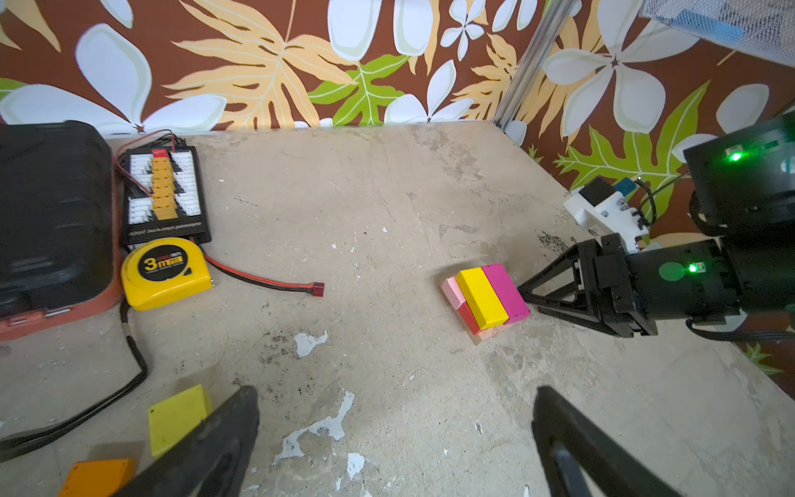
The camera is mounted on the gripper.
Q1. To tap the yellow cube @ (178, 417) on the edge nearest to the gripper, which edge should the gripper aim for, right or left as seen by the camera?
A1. Right.

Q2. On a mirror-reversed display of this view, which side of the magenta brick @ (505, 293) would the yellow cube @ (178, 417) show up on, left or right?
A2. Right.

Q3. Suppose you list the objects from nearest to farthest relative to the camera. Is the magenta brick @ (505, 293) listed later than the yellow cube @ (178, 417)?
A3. Yes.

